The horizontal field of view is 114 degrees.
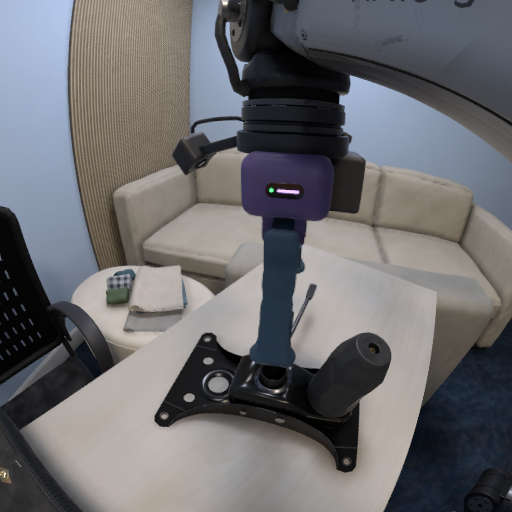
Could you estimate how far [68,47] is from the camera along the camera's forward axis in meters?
0.656

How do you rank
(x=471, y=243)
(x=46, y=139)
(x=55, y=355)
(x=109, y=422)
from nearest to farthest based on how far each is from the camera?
(x=109, y=422), (x=46, y=139), (x=55, y=355), (x=471, y=243)

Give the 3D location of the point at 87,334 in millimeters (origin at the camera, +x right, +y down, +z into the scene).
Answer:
(-413, 193, 515)

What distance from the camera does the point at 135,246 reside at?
131.5 cm

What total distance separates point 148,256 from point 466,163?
7.586 feet

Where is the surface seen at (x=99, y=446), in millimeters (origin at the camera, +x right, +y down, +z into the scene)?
(-205, 250, 226)

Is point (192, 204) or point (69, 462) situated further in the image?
point (192, 204)

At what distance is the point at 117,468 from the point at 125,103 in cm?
157.3

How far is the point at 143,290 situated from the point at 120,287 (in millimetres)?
115

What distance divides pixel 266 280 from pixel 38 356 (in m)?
0.867

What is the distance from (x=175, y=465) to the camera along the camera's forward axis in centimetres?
22.6

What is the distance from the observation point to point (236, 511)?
0.595 feet

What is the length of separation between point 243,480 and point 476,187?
2304mm

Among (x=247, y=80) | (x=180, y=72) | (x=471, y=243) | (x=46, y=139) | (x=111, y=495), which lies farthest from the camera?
(x=180, y=72)

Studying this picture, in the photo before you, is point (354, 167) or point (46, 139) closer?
point (354, 167)

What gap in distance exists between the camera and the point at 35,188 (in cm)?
77.2

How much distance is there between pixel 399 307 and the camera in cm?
49.1

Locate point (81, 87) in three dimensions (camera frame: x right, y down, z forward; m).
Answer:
(-0.820, -0.792, 0.822)

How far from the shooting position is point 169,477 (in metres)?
0.211

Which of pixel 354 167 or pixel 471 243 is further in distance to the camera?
pixel 471 243

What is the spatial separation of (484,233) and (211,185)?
6.089 ft

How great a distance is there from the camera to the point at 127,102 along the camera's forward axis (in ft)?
3.781

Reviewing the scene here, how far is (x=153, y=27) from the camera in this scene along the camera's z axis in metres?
1.084
